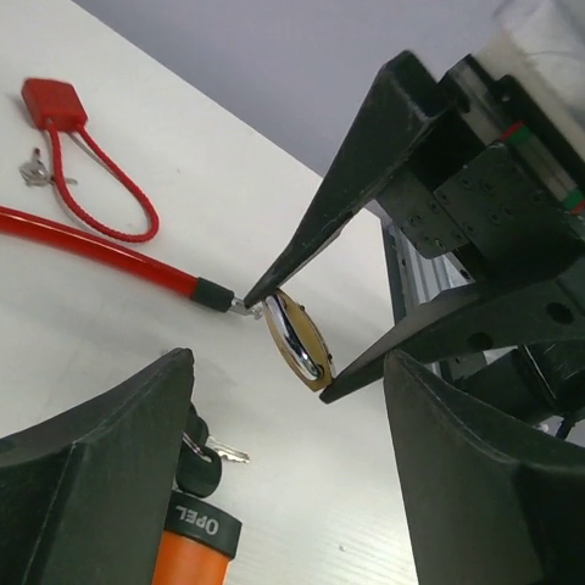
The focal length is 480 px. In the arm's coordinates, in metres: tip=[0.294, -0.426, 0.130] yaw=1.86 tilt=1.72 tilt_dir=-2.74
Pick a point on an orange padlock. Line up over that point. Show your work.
Orange padlock: pixel (198, 549)
Where the gripper would land: (138, 502)
Offset right in the image ≈ 0.023 m
Offset up in the image ≈ -0.021 m
Image right, in the arm's axes = (cos(yaw), sin(yaw)) = (cos(1.86), sin(1.86)) = (-0.285, 0.958)
Image up, in the arm's axes = (-sin(yaw), cos(yaw)) = (-0.958, -0.285)
Move = offset right × image right + offset up × image up = 0.023 × (-0.285, 0.958) + (-0.021) × (-0.958, -0.285) = (0.014, 0.028) m
Goal = tip + move = (0.294, -0.426) + (0.014, 0.028) = (0.308, -0.398) m
Distance to move = √(0.014² + 0.028²) = 0.031 m
Lined up already (within 0.02 m)? 0.031 ≥ 0.02, so no
